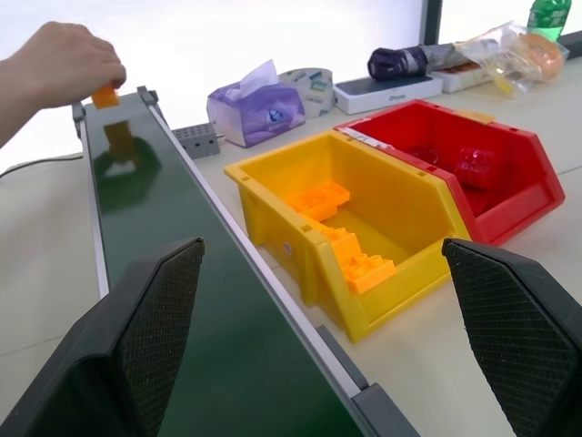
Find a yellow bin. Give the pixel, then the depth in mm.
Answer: <364, 227>, 350 mm
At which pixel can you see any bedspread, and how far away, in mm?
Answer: bedspread not visible
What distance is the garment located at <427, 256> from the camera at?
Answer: not found
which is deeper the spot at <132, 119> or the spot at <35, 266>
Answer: the spot at <132, 119>
